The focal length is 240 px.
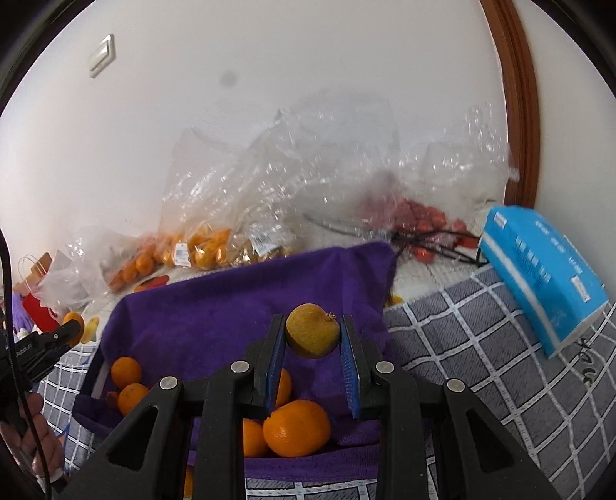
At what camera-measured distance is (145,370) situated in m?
0.197

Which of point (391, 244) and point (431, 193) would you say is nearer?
point (391, 244)

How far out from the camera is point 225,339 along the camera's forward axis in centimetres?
22.3

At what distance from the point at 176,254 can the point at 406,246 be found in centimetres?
35.6

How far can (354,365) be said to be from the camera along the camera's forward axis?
81 millimetres

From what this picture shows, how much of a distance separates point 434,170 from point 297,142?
0.211 metres

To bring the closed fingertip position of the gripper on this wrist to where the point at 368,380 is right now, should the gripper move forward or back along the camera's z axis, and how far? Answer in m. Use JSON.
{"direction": "back", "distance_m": 0.056}

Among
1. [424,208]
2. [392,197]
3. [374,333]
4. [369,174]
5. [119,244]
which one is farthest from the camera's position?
[119,244]

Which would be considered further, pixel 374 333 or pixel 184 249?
pixel 184 249

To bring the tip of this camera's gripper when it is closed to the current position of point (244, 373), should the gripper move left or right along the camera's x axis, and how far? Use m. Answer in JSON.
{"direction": "left", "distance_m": 0.025}

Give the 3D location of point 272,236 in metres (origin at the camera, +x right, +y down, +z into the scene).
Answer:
(-0.053, -0.032, 0.301)

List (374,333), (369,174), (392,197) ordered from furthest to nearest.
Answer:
(392,197) > (369,174) > (374,333)

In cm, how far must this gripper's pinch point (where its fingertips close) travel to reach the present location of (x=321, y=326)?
2.4

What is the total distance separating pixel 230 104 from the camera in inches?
12.02

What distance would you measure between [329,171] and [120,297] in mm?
427

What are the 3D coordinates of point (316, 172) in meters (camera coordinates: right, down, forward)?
(0.004, -0.095, 0.240)

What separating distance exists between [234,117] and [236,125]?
1.5 centimetres

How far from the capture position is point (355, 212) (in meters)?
0.263

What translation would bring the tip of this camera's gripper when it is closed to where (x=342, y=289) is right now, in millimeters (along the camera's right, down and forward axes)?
(26, -10, 94)

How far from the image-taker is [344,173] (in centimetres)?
22.9

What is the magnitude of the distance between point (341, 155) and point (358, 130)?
3.3cm

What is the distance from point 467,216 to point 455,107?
0.674ft

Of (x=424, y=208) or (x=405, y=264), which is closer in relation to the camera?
(x=405, y=264)

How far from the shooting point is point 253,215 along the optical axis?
304 mm

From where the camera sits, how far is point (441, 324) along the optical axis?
184 mm

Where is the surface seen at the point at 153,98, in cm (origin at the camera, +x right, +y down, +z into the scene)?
(-28.9, -29.5, 27.7)

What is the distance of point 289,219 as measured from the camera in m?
0.282
